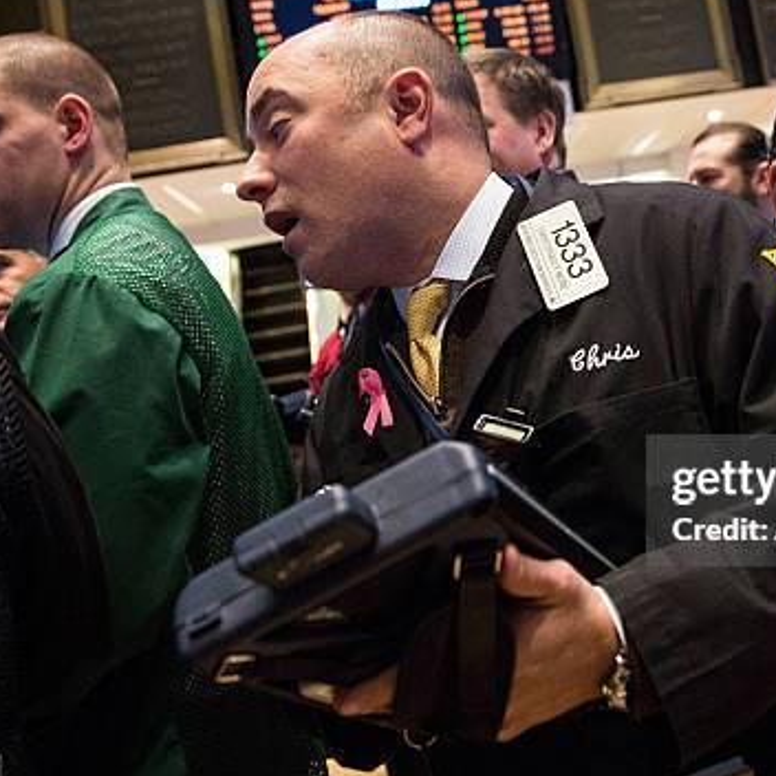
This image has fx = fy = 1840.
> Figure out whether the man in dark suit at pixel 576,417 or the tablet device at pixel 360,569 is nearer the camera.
tablet device
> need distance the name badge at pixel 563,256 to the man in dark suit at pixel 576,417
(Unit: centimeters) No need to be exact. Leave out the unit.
14
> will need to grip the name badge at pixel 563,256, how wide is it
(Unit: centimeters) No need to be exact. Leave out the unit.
5
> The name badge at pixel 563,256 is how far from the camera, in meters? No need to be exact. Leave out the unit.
1.45
